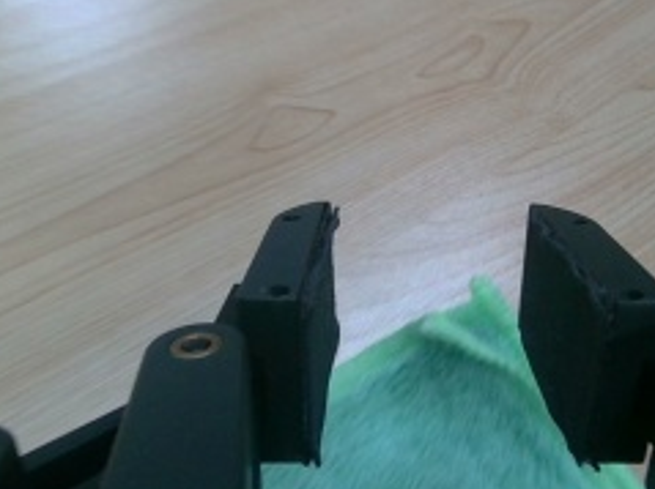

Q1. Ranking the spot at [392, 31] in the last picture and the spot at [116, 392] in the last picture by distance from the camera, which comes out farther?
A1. the spot at [392, 31] in the last picture

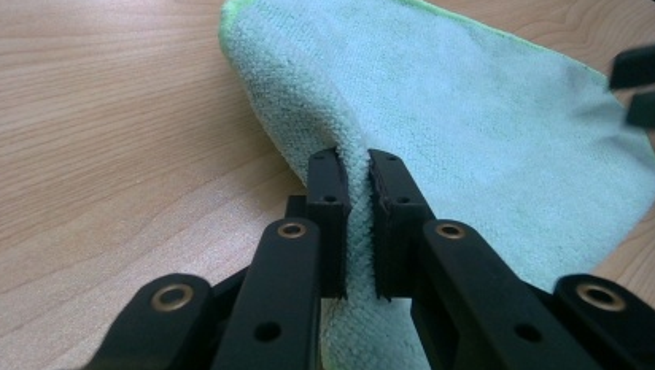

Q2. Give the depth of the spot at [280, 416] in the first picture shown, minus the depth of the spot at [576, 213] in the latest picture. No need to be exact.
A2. -4 inches

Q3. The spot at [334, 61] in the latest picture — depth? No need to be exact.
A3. about 7 inches

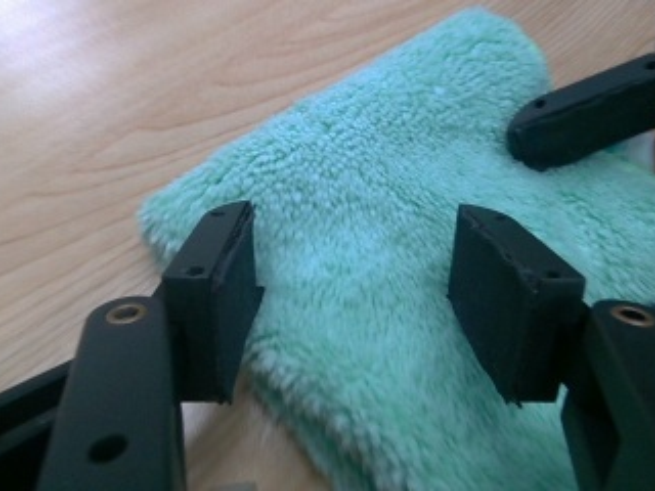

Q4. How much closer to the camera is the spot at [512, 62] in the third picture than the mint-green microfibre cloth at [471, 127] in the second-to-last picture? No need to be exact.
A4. 2 inches

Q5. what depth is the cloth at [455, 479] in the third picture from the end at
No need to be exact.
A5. about 5 inches

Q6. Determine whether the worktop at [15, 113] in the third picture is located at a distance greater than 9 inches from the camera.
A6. nope

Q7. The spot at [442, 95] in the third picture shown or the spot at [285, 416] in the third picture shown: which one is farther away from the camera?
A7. the spot at [442, 95] in the third picture shown

